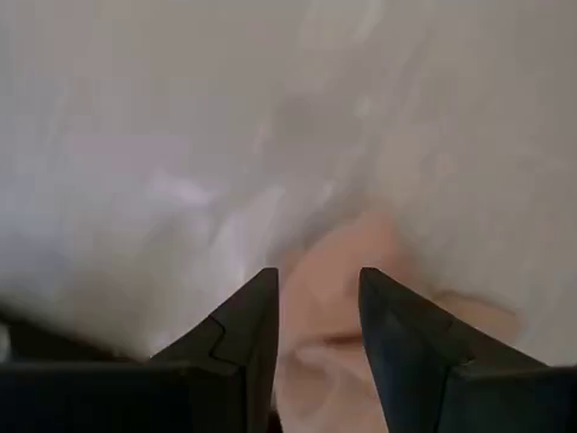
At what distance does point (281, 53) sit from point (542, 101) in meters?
0.179

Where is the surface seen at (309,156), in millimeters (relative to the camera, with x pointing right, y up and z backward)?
(14, 41, -268)

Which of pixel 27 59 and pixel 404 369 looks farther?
pixel 27 59

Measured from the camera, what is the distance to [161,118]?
259 millimetres

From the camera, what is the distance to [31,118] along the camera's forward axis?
0.841 ft

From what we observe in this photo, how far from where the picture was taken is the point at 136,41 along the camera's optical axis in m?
0.248

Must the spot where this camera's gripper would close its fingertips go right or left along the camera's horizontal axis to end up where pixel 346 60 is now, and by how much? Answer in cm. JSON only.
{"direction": "right", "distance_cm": 2.8}

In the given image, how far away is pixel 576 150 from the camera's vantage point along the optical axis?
272 mm

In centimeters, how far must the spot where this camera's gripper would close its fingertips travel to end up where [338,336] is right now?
15.1

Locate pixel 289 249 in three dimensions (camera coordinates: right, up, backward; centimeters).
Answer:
(0.0, -2.4, -28.3)

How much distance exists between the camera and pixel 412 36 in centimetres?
25.2

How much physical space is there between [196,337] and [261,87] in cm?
21.8

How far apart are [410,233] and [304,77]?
132 millimetres

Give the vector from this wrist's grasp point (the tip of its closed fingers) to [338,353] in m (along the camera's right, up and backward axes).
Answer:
(0.022, -0.066, -0.137)

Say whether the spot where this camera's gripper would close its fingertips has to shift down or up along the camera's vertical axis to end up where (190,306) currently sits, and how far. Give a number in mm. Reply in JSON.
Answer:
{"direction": "down", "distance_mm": 47}

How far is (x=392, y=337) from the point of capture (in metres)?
0.079

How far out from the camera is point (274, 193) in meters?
0.273

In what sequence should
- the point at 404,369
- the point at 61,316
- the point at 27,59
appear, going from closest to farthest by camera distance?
the point at 404,369 < the point at 27,59 < the point at 61,316

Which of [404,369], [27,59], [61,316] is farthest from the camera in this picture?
[61,316]

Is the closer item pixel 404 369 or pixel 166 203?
pixel 404 369

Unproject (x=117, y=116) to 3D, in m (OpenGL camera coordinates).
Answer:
(-0.114, 0.067, -0.258)

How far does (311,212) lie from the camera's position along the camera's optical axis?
27.7 cm

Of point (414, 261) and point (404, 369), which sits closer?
point (404, 369)

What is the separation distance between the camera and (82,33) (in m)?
0.245

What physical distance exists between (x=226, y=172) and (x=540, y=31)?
226 mm

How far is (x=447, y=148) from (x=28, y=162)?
0.288m

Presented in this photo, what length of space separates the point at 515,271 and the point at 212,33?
0.274 m
